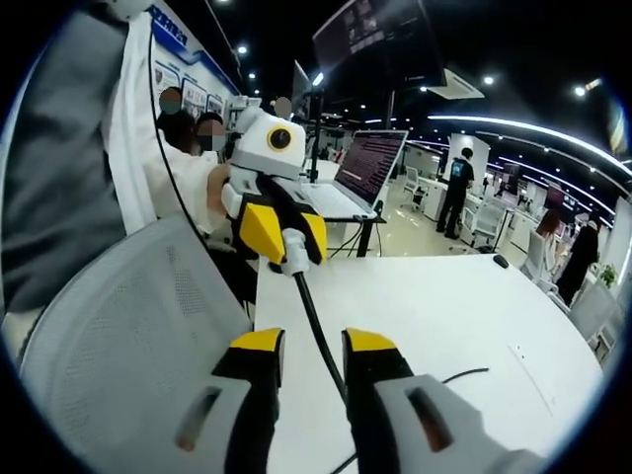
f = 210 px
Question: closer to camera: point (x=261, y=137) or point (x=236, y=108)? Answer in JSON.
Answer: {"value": "point (x=261, y=137)"}

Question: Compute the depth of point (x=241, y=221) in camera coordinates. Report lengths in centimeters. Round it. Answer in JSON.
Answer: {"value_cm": 16}

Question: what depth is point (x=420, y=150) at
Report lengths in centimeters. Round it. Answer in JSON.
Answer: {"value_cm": 471}

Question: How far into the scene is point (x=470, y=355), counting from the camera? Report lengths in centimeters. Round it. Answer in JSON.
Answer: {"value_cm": 30}

